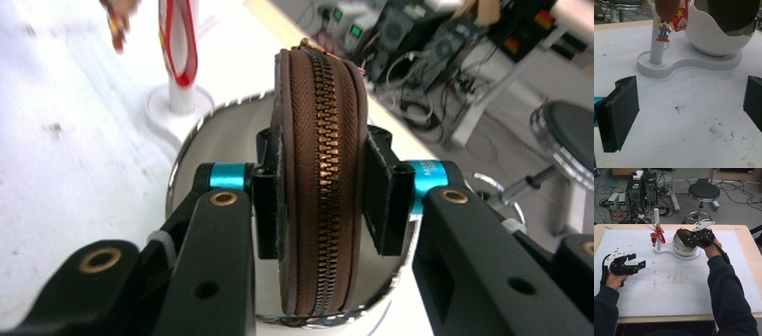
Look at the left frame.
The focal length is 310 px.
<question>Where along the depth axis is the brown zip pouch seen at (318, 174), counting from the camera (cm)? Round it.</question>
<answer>9</answer>
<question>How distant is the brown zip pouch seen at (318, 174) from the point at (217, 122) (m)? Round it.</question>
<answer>0.09</answer>
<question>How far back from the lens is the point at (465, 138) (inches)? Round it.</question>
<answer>54</answer>
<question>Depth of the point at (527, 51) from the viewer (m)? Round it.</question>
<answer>2.07</answer>
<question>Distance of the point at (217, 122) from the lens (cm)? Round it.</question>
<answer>17</answer>
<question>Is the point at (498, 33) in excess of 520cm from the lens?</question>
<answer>No.</answer>
